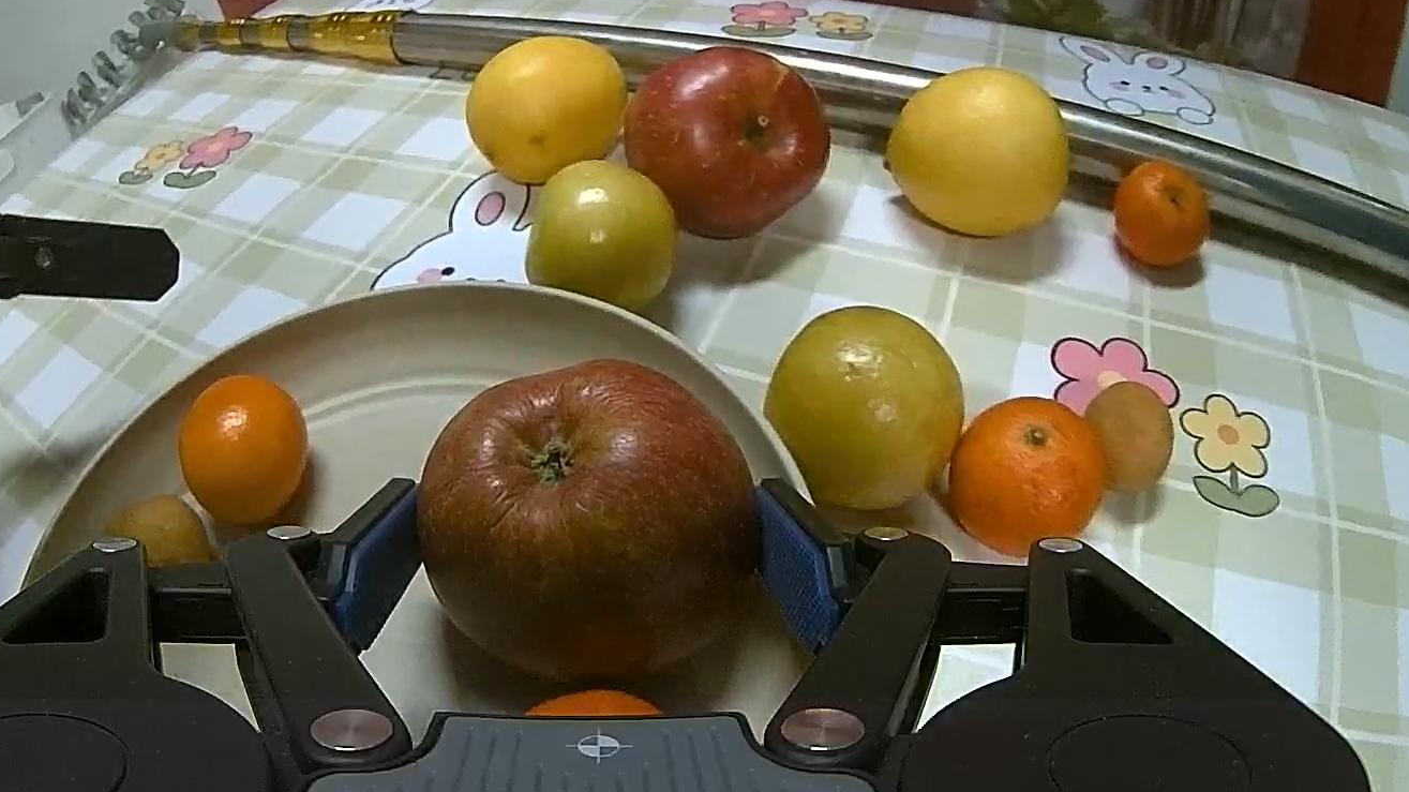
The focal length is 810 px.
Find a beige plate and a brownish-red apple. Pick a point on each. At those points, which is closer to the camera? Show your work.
Beige plate: pixel (414, 340), depth ≈ 22.2 cm
Brownish-red apple: pixel (587, 513), depth ≈ 11.5 cm
Compare the depths: 11.5 < 22.2
Answer: brownish-red apple
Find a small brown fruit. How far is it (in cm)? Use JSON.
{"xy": [160, 531], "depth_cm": 15.8}
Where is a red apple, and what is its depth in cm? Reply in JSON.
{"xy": [727, 137], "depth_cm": 23.9}
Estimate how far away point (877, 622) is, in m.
0.07
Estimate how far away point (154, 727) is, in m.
0.05
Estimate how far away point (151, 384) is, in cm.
26.7
